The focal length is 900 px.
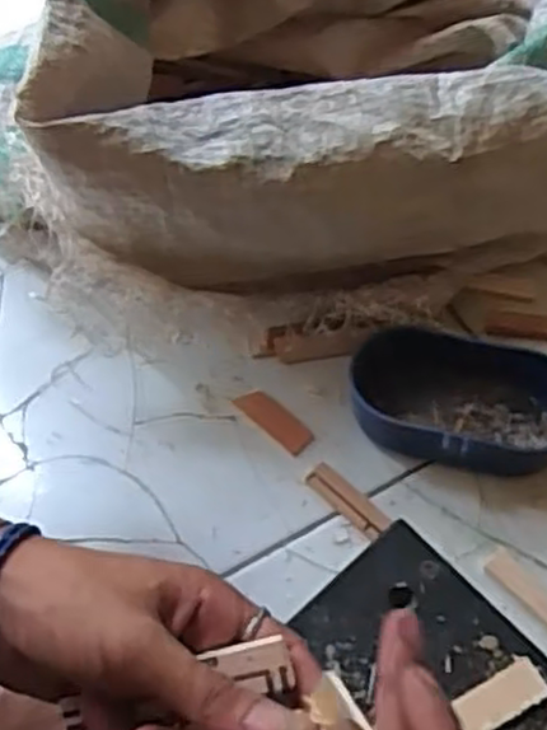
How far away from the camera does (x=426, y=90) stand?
2.025 ft

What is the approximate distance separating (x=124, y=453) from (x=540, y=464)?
0.964 ft

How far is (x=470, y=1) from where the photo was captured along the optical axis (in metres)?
0.727

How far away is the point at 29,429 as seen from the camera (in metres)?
0.668

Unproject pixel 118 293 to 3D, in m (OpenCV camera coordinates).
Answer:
(-0.105, -0.049, 0.609)

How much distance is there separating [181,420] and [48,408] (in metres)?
0.101

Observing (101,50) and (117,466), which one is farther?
(117,466)

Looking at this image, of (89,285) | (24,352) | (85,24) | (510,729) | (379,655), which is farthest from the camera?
(24,352)

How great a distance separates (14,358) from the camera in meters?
0.697

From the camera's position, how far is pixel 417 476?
25.14 inches

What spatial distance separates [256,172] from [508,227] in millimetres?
204

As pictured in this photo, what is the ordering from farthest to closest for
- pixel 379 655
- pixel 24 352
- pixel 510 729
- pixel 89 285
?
pixel 24 352
pixel 89 285
pixel 510 729
pixel 379 655

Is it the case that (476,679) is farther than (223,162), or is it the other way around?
(223,162)

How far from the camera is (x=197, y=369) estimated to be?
0.685 metres

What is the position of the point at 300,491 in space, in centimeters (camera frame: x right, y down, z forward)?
(1.9, 8.8, 63.5)

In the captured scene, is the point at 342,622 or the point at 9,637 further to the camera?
the point at 342,622

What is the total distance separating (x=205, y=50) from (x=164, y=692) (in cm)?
55.9

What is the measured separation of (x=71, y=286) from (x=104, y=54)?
0.520ft

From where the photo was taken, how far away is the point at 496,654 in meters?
0.447

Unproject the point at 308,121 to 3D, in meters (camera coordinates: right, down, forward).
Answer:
(0.023, -0.162, 0.594)

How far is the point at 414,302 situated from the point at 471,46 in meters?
0.225

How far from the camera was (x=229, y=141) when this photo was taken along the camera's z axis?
57.5cm

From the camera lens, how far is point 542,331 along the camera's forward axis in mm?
693
